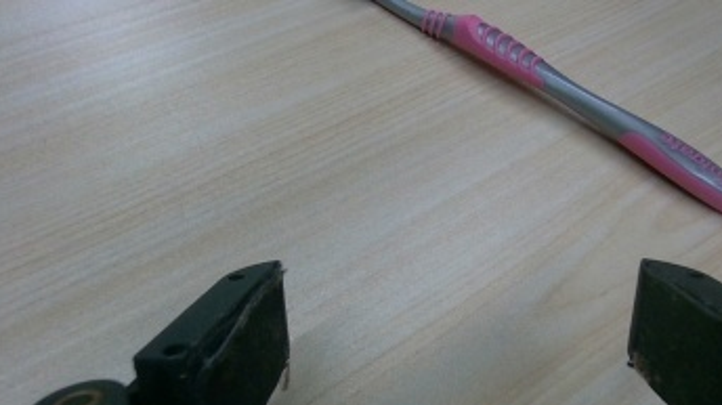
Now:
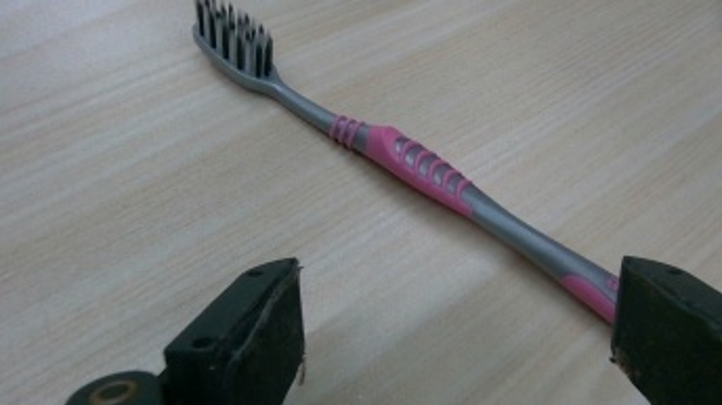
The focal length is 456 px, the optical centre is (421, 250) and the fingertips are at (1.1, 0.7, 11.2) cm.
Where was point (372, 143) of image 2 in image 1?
[458, 30]
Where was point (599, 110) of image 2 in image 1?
[645, 23]
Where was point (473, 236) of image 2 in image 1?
[540, 108]
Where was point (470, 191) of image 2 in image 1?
[542, 66]
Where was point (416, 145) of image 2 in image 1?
[495, 30]
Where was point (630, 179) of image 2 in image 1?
[675, 75]
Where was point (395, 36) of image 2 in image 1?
out of view
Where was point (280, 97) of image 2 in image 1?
out of view
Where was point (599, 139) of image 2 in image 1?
[647, 44]
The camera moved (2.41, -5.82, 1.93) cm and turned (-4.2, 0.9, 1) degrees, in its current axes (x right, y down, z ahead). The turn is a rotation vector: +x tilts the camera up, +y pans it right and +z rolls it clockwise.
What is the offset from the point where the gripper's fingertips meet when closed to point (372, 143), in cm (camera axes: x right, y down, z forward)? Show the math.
In image 1: (458, 30)
Lens distortion: small
Without the rotation = (458, 30) rotated by (4.2, -0.9, -1) degrees = (448, -13)
Parallax in y = -13 − 143 = -156 px
Pixels from centre = -13 − 250 = -263 px
Depth = (focal length × move down − pixels from centre × move ahead) / parallax = (456 × (-5.82) − (-263) × 1.93) / (-156) = (-2653.92 − (-507.59)) / (-156) = -2146.33 / (-156) = 13.8 cm
Right of the camera = (x − centre x) × depth / focal length = (372 − 421) × 13.8 / 456 = -1.5 cm
Down from the camera = (y − centre y) × depth / focal length = (143 − 250) × 13.8 / 456 = -3.2 cm
From the fingertips = (right, down, depth) − fingertips = (-1.5, -3.2, 13.8) − (1.1, 0.7, 11.2) = (-2.6, -3.9, 2.6) cm
Between the fingers? no
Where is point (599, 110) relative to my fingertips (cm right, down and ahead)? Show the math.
In image 1: (645, 23)
Lens distortion: small
Without the rotation = (645, 23) rotated by (4.2, -0.9, -1) degrees = (641, -22)
Parallax in y = -22 − 110 = -132 px
Pixels from centre = -22 − 250 = -272 px
Depth = (focal length × move down − pixels from centre × move ahead) / parallax = (456 × (-5.82) − (-272) × 1.93) / (-132) = (-2653.92 − (-524.96)) / (-132) = -2128.96 / (-132) = 16.1 cm
Right of the camera = (x − centre x) × depth / focal length = (599 − 421) × 16.1 / 456 = 6.3 cm
Down from the camera = (y − centre y) × depth / focal length = (110 − 250) × 16.1 / 456 = -4.9 cm
From the fingertips = (right, down, depth) − fingertips = (6.3, -4.9, 16.1) − (1.1, 0.7, 11.2) = (5.2, -5.6, 4.9) cm
Between the fingers? no
